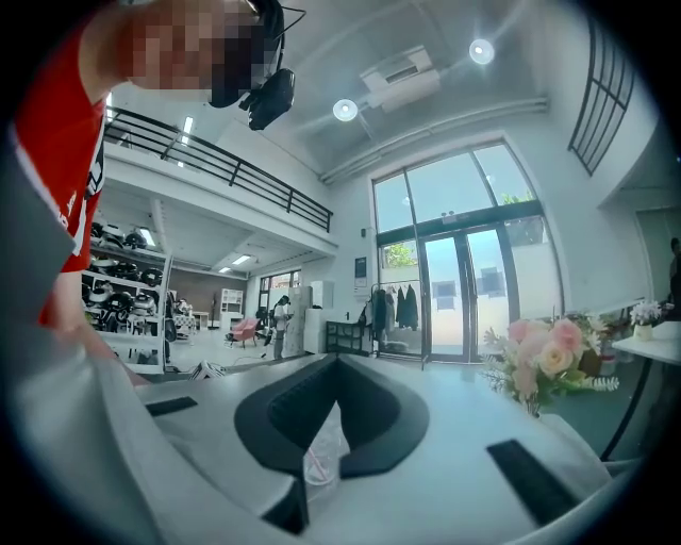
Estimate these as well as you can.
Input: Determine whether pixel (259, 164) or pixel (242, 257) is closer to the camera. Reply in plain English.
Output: Looking at pixel (259, 164) and pixel (242, 257), the camera sits closer to pixel (259, 164).
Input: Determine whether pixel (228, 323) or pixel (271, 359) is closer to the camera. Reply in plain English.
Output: Looking at pixel (228, 323) and pixel (271, 359), the camera sits closer to pixel (271, 359).
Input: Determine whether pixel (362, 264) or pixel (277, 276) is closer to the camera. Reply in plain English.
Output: Looking at pixel (362, 264) and pixel (277, 276), the camera sits closer to pixel (362, 264).
